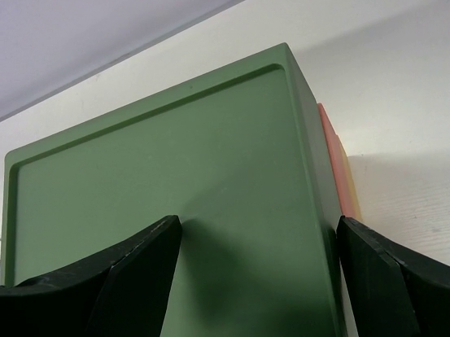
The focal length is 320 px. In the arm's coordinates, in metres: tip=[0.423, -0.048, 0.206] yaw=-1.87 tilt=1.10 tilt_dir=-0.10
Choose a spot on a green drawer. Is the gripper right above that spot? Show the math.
Green drawer: pixel (223, 150)
Where the gripper would land: (257, 223)
Error right in the picture: about -0.013 m
Error up in the picture: about 0.034 m
Picture right, in the arm's axes = (cos(yaw), sin(yaw)) = (cos(-1.87), sin(-1.87)) = (-0.295, -0.956)
Picture up, in the arm's axes = (-sin(yaw), cos(yaw)) = (0.956, -0.295)
Move = error right * picture right + error up * picture up = -0.013 * (-0.295, -0.956) + 0.034 * (0.956, -0.295) = (0.036, 0.002) m
Goal = tip + move = (0.423, -0.048) + (0.036, 0.002) = (0.459, -0.046) m
Length of the move = sqrt(0.036^2 + 0.002^2) = 0.036 m
Lined up (within 0.02 m)? 0.036 >= 0.02, so no
